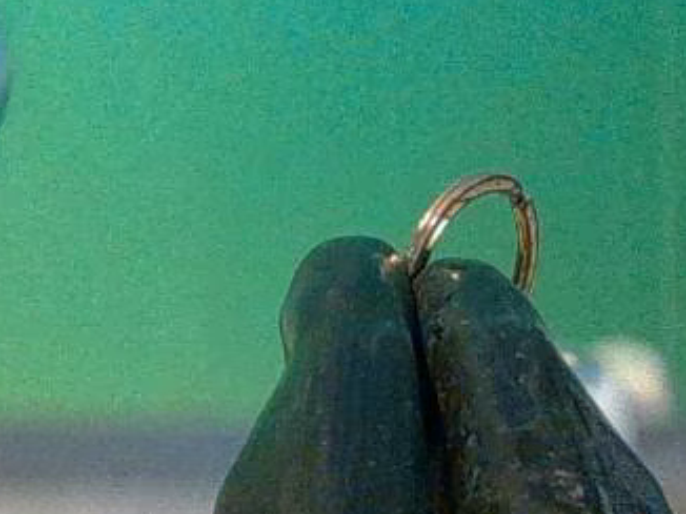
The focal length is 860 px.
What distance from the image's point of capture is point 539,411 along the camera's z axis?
66 mm

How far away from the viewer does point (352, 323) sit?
0.077 metres

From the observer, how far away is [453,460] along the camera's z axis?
0.067 meters

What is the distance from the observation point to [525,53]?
343mm

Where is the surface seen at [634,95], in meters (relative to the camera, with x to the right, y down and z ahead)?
(0.118, -0.066, 0.340)

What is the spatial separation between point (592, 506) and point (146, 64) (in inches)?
13.90

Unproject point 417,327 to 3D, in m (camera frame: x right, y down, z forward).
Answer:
(0.007, 0.007, 0.084)

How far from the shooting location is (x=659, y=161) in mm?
348

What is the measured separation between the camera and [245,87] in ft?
1.229

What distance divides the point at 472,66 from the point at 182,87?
13.1 cm

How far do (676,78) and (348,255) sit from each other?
0.284 m

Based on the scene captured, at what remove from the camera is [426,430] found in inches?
2.84

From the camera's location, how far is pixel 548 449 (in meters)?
0.063

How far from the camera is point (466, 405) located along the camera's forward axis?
69 millimetres

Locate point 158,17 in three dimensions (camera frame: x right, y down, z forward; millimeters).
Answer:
(-81, -106, 369)
